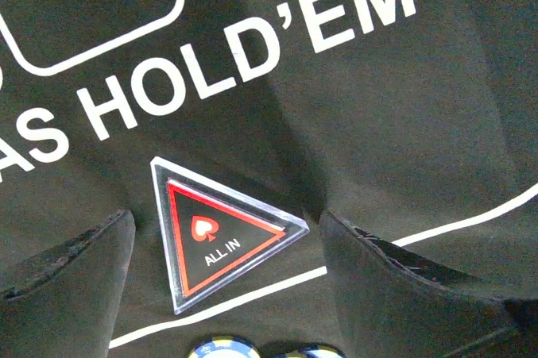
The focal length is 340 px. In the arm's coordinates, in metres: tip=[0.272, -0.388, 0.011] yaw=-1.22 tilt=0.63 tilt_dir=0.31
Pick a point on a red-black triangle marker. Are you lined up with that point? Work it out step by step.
Red-black triangle marker: pixel (220, 232)
Where the gripper would land if lowered straight down: (227, 217)
Error right in the picture ≈ -0.003 m
Error up in the picture ≈ -0.004 m
Picture right, in the arm's axes = (cos(yaw), sin(yaw)) = (cos(-1.22), sin(-1.22)) = (0.344, -0.939)
Picture up, in the arm's axes = (-sin(yaw), cos(yaw)) = (0.939, 0.344)
Move = error right * picture right + error up * picture up = -0.003 * (0.344, -0.939) + (-0.004) * (0.939, 0.344) = (-0.005, 0.001) m
New position = tip + move = (0.272, -0.388) + (-0.005, 0.001) = (0.267, -0.387) m
Length of the move = sqrt((-0.005)^2 + 0.001^2) = 0.005 m
Lined up (within 0.02 m)? 0.005 < 0.02, so yes
